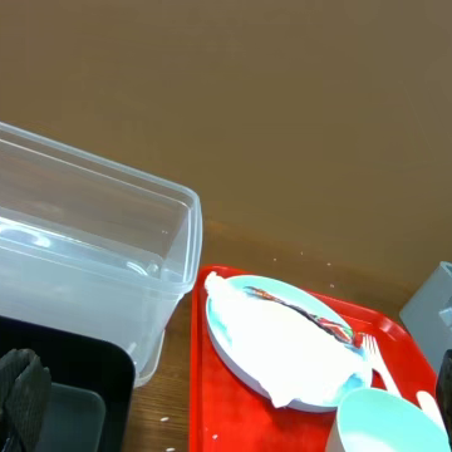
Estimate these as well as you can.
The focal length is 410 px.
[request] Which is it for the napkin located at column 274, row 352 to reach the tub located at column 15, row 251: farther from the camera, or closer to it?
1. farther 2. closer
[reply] 2
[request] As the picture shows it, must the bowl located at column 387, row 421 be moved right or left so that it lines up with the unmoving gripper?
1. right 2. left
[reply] 2
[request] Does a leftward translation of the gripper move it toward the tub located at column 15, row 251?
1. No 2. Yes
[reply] 2
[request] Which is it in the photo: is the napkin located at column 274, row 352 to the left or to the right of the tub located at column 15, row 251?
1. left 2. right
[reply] 2
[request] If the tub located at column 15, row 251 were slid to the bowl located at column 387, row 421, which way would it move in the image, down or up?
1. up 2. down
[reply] 2
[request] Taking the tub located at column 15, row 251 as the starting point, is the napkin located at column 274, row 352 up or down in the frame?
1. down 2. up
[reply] 1
